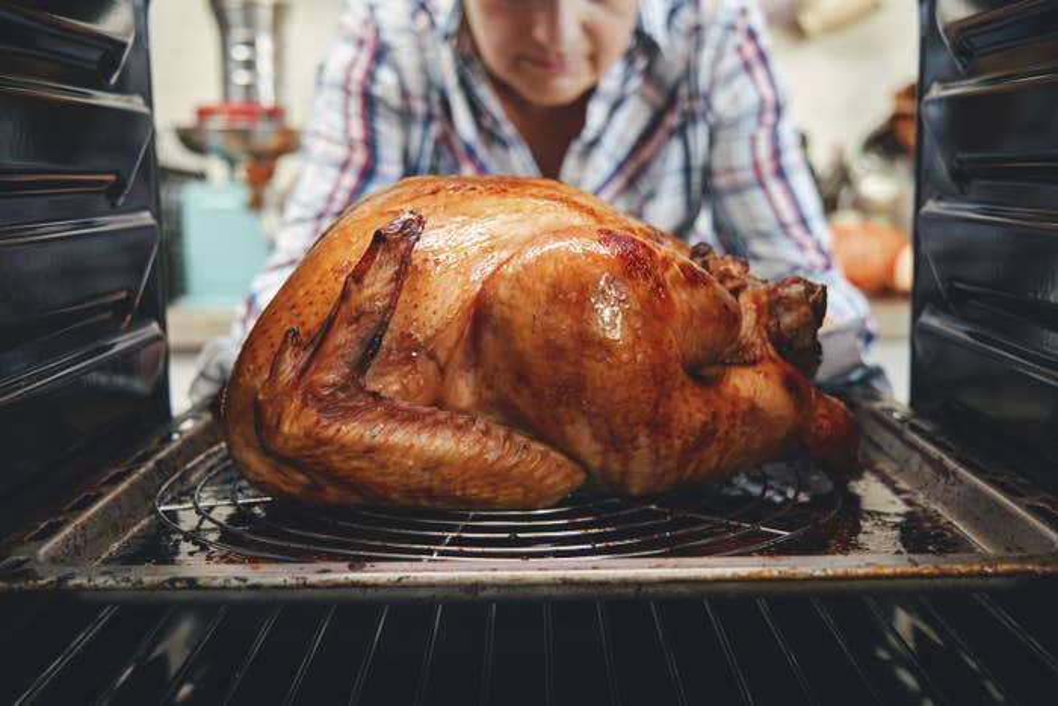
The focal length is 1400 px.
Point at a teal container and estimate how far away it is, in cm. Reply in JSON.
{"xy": [219, 244], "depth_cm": 183.6}
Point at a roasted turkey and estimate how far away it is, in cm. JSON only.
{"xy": [523, 359], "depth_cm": 86.3}
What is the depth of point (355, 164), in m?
1.410
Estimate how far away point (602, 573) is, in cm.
73.5
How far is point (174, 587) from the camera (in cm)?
73.4
